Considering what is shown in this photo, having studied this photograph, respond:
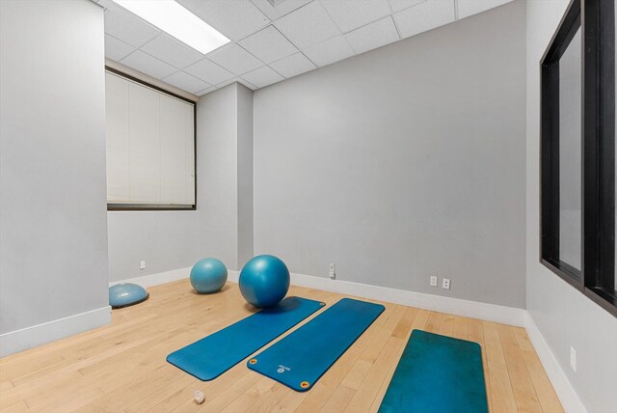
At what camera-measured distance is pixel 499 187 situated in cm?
256

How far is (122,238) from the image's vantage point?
3516 mm

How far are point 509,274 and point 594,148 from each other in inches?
63.4

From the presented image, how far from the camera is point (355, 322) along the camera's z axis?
8.39 ft

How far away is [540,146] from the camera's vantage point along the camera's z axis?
208 cm

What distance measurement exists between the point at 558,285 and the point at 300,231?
2.74 m

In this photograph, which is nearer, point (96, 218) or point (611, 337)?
point (611, 337)

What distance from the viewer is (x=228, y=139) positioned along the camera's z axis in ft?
13.5

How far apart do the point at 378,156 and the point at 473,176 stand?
1011mm

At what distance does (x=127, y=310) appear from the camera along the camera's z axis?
294cm

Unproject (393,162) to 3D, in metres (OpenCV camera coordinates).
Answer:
(0.98, -0.50, 3.11)

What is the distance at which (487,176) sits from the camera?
2.61 metres

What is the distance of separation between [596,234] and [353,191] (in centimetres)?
228

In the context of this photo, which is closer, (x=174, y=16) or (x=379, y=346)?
(x=379, y=346)

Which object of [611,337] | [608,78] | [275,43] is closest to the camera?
[611,337]

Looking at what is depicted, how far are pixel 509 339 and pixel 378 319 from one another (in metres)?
1.06

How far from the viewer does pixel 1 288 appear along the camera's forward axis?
6.59 feet

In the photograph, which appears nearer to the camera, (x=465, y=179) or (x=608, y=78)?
(x=608, y=78)

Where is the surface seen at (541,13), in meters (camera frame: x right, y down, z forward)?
(1.77, -1.46, 2.05)

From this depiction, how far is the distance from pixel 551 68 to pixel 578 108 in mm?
632

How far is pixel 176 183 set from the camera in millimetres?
4242

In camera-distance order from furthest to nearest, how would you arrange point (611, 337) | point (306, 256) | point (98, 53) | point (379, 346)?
point (306, 256) > point (98, 53) > point (379, 346) > point (611, 337)

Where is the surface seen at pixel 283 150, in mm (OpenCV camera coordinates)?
(-363, -832, 3990)
